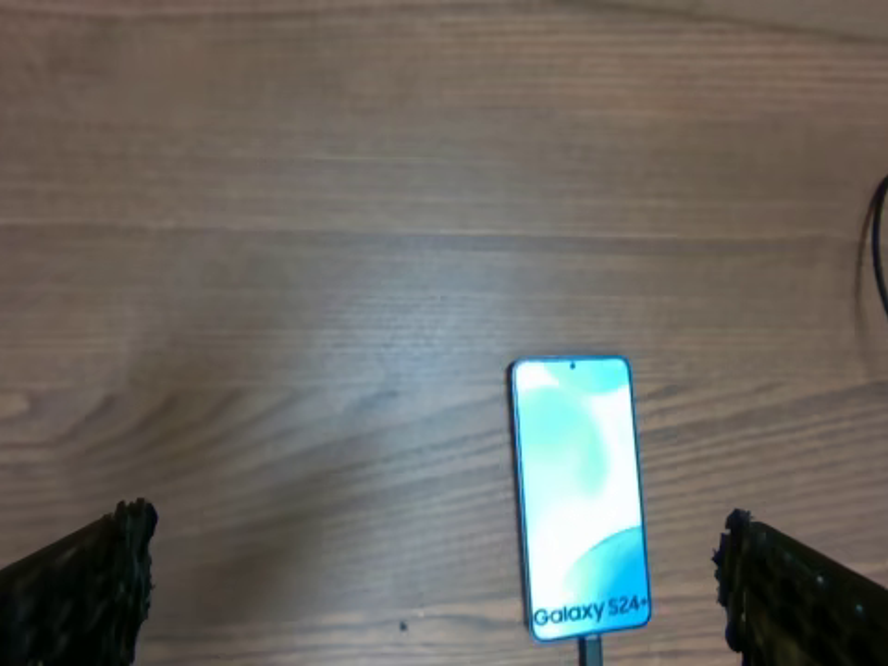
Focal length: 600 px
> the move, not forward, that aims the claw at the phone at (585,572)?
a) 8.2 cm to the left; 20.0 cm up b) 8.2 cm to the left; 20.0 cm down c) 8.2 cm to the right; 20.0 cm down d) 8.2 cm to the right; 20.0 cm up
c
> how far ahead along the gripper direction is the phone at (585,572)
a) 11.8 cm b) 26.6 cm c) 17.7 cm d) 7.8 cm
c
